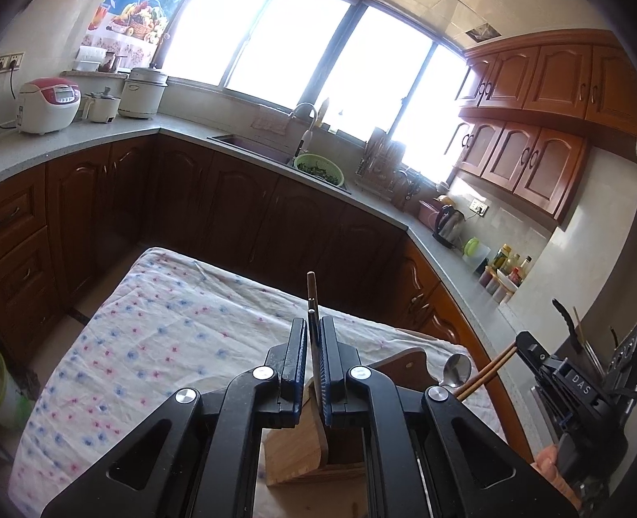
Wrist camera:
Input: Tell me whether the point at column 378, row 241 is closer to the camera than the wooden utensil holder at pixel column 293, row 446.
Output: No.
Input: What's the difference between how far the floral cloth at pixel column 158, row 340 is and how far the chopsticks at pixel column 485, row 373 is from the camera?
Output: 78 mm.
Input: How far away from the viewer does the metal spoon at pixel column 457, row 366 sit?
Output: 207 mm.
